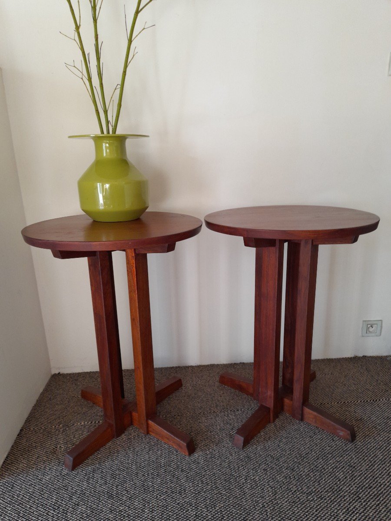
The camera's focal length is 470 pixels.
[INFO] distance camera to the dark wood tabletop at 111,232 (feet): 4.9
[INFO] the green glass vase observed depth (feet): 5.3
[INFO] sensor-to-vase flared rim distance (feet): 5.3
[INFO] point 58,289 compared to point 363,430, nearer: point 363,430
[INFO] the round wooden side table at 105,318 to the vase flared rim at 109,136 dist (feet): 2.1
